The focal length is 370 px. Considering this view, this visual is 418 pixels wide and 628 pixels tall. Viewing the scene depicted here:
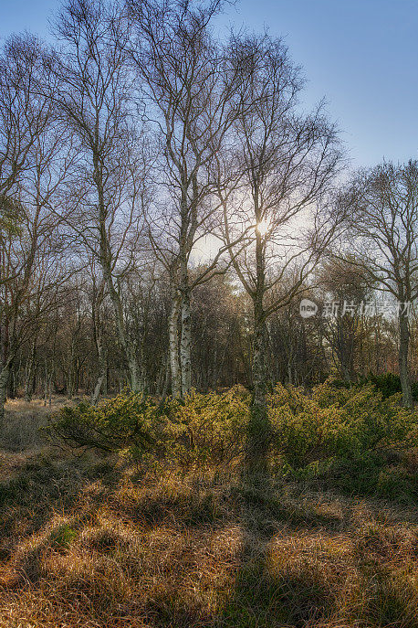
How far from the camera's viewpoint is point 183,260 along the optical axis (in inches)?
317

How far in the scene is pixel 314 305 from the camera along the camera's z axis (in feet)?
74.4

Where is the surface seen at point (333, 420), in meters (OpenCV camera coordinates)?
(1.83, 1.57, 5.52)

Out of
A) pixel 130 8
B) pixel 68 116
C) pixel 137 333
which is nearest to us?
pixel 130 8

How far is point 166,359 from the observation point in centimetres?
2015

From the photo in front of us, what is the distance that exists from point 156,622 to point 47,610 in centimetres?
71

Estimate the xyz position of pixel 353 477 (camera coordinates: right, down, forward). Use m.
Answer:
(2.01, 2.27, 5.25)

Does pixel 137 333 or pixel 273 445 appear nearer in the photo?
pixel 273 445

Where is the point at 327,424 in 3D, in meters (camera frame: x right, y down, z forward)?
(1.69, 1.58, 5.39)

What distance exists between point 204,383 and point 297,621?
80.3 ft

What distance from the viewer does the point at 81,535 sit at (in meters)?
3.28

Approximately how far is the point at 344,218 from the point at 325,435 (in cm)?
503

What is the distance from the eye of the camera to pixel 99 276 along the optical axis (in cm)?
1382

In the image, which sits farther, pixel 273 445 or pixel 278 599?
pixel 273 445

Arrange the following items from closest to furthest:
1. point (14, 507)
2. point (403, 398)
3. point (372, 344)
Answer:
point (14, 507), point (403, 398), point (372, 344)

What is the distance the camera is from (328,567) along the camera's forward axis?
9.68 feet

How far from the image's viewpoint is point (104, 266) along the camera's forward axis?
9.29 metres

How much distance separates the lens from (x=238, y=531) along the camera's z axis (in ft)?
11.3

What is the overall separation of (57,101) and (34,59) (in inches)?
47.7

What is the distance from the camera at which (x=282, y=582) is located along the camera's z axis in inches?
111

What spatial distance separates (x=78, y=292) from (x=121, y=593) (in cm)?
1537

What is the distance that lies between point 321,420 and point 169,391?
16.6 m

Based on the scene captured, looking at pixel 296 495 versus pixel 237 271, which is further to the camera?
pixel 237 271
